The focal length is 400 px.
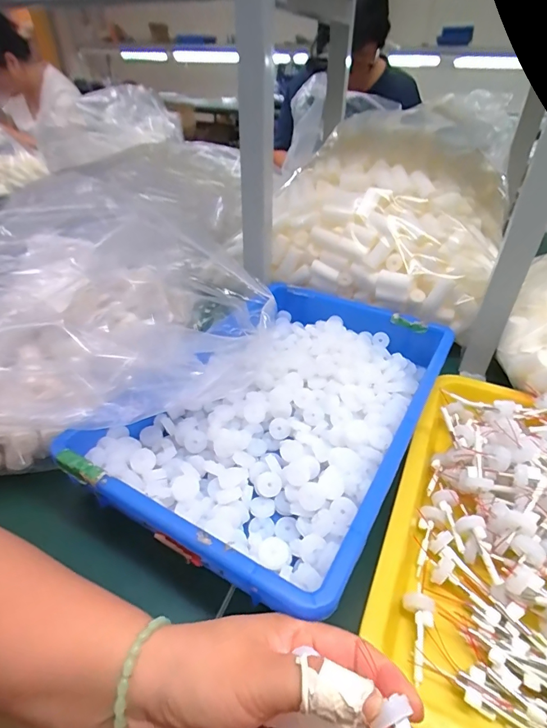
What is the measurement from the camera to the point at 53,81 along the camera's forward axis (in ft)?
4.48

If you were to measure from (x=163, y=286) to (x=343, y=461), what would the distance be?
274 mm

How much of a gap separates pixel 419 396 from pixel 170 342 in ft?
0.93

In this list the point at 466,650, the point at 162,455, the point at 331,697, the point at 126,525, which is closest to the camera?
the point at 331,697

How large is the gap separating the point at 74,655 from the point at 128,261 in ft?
1.27

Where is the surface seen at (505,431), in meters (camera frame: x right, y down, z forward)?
(0.187, 0.054, 0.325)

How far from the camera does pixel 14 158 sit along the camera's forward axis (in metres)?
1.08

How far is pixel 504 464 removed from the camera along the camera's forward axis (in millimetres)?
323

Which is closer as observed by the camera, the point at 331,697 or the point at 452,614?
the point at 331,697

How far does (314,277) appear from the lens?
56.0cm

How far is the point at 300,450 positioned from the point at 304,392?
0.248ft

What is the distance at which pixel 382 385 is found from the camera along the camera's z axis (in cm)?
42.1

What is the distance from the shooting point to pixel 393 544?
0.971 feet

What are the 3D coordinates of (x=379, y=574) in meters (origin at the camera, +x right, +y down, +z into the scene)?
(0.072, 0.143, 0.276)

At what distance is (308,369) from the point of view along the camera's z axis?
442mm

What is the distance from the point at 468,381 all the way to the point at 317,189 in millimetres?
324

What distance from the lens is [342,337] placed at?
483mm

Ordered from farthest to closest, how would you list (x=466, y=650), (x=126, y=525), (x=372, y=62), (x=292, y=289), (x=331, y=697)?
(x=372, y=62) > (x=292, y=289) > (x=126, y=525) > (x=466, y=650) > (x=331, y=697)

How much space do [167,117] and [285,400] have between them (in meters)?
0.91

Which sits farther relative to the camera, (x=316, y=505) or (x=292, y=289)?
(x=292, y=289)

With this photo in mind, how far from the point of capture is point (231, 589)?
0.30 m

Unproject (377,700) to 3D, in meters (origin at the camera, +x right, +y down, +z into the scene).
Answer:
(0.046, 0.148, 0.177)
